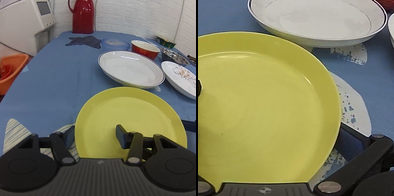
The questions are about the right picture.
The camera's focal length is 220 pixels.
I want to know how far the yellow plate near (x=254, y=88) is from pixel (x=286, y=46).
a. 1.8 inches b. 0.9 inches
a.
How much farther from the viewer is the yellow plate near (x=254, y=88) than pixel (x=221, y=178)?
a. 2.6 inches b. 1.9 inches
b.
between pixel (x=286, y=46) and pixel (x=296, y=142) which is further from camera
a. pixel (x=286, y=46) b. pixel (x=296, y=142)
a.
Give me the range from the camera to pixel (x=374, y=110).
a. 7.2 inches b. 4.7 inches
a.
